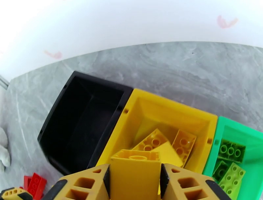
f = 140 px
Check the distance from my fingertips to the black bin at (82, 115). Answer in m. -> I estimate 0.21 metres.
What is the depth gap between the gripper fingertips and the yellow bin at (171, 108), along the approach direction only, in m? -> About 0.09 metres.
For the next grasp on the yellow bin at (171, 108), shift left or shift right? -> Hmm, right.
